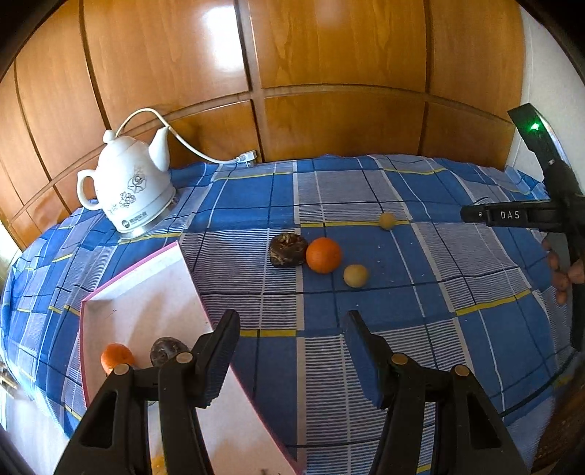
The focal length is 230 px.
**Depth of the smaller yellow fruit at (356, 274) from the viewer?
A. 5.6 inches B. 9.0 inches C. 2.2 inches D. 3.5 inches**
B

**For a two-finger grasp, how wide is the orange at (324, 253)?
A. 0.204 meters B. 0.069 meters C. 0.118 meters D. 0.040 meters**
D

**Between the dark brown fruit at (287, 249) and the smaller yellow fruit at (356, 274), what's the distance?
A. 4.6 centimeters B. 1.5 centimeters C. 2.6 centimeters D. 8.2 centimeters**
D

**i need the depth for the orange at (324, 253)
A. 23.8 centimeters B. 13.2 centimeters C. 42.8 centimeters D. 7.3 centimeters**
A

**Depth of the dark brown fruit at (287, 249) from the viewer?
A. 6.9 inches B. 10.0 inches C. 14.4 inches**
B

